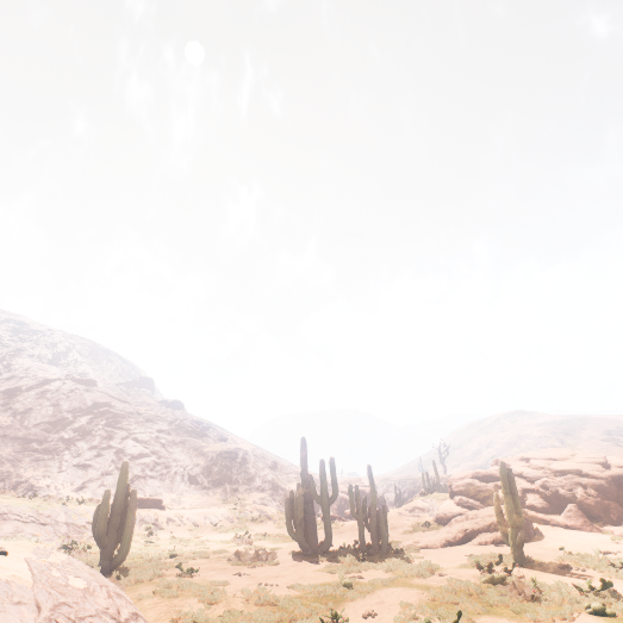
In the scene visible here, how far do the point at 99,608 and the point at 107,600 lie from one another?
0.46 meters

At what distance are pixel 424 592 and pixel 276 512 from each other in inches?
930

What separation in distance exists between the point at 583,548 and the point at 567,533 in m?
4.52

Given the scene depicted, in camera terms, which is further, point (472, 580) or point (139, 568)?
point (139, 568)

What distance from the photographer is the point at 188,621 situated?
26.1 feet

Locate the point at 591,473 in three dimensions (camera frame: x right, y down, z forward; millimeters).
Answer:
(16855, 9956, 23162)

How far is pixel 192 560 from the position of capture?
17147 millimetres

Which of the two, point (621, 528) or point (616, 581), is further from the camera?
point (621, 528)

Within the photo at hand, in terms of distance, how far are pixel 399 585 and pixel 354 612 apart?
2553 millimetres

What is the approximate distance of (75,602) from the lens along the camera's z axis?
4261 mm

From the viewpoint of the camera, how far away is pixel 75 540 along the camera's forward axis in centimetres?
1885

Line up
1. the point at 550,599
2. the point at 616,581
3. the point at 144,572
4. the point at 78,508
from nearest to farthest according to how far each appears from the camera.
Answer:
the point at 550,599 → the point at 616,581 → the point at 144,572 → the point at 78,508

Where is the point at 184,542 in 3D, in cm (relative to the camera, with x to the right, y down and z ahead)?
(-799, 1453, 2235)

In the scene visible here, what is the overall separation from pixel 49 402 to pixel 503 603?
5969 cm

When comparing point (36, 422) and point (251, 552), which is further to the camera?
point (36, 422)

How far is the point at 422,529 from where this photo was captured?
77.7ft

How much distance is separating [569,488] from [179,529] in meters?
25.5

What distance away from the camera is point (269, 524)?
28699mm

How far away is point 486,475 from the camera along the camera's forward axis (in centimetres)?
2649

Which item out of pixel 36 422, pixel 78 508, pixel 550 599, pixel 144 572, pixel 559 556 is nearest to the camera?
pixel 550 599

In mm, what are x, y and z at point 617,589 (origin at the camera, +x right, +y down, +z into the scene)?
(8250, 7567, 10140)

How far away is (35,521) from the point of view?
18.6 meters

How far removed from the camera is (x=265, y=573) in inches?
526
